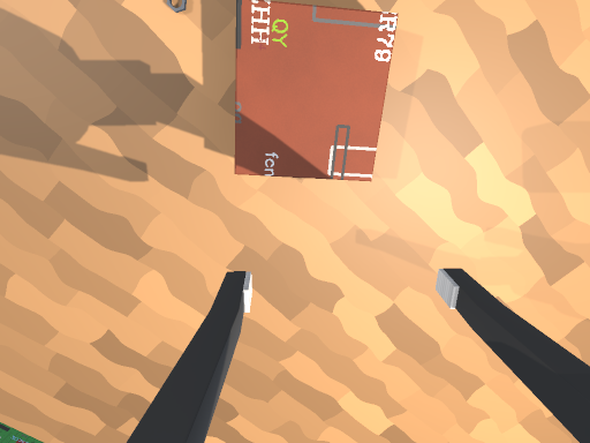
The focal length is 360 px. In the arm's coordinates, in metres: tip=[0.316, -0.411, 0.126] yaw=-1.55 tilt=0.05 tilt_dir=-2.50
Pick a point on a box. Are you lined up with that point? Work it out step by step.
Box: pixel (310, 89)
Going straight down, the gripper lands at: (314, 198)
Offset right in the picture: about -0.009 m
Offset up in the picture: about 0.075 m
Picture right, in the arm's axes = (cos(yaw), sin(yaw)) = (cos(-1.55), sin(-1.55)) = (0.021, -1.000)
Picture up, in the arm's axes = (-sin(yaw), cos(yaw)) = (1.000, 0.021)
Move = offset right * picture right + offset up * picture up = -0.009 * (0.021, -1.000) + 0.075 * (1.000, 0.021) = (0.075, 0.011) m
Target = tip + move = (0.316, -0.411) + (0.075, 0.011) = (0.391, -0.400) m
Distance to move = sqrt(0.075^2 + 0.011^2) = 0.076 m
Lined up (within 0.02 m)? 0.076 >= 0.02, so no
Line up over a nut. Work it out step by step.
Nut: pixel (180, 8)
Going straight down, the gripper lands at: (314, 198)
Offset right in the picture: about -0.081 m
Offset up in the picture: about 0.117 m
Picture right, in the arm's axes = (cos(yaw), sin(yaw)) = (cos(-1.55), sin(-1.55)) = (0.021, -1.000)
Picture up, in the arm's axes = (-sin(yaw), cos(yaw)) = (1.000, 0.021)
Move = offset right * picture right + offset up * picture up = -0.081 * (0.021, -1.000) + 0.117 * (1.000, 0.021) = (0.115, 0.083) m
Target = tip + move = (0.316, -0.411) + (0.115, 0.083) = (0.431, -0.328) m
Distance to move = sqrt(0.115^2 + 0.083^2) = 0.142 m
Lined up before moving (within 0.02 m)? 0.142 >= 0.02, so no
